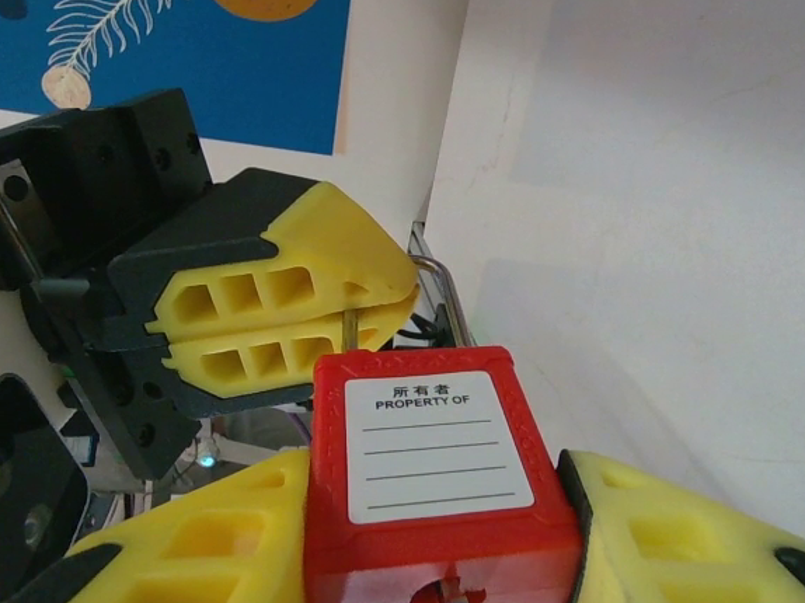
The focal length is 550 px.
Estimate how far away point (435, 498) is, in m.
0.077
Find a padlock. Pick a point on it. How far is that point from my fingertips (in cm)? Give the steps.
Where the fingertips would meet: pixel (446, 484), depth ≈ 9.4 cm
Padlock: pixel (439, 512), depth ≈ 7.6 cm
Forward = object depth − fingertip depth = 7.6 − 9.4 = -1.8 cm
Right of the fingertips ≈ -0.1 cm
Down from the fingertips ≈ -0.3 cm
Straight-line distance = √(forward² + right² + down²) = √((-1.8)² + (-0.1)² + (-0.3)²) = 1.8 cm
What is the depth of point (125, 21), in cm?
60.1
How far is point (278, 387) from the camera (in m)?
0.149
